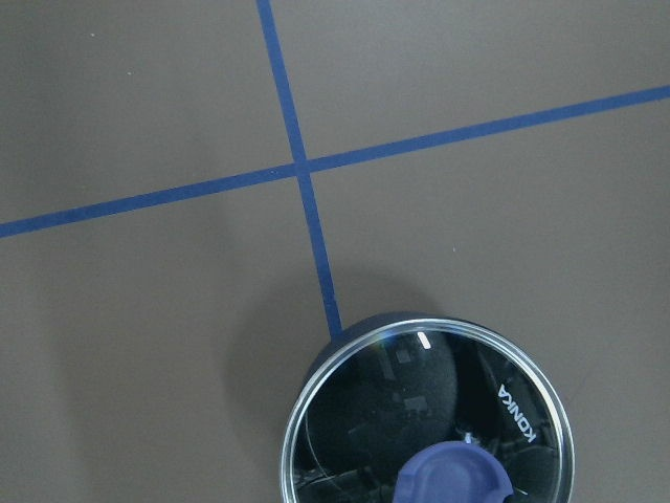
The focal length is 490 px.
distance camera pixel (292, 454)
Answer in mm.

I'd estimate 290 millimetres.

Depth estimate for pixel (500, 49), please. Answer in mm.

384 millimetres, roughly.

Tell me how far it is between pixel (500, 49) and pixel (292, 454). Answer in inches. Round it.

Somewhere around 13 inches.

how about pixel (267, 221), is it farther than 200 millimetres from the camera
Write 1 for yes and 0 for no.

1

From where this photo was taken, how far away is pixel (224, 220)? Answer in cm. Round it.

The depth is 37 centimetres.

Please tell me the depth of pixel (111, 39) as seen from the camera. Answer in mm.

Maybe 370 millimetres.

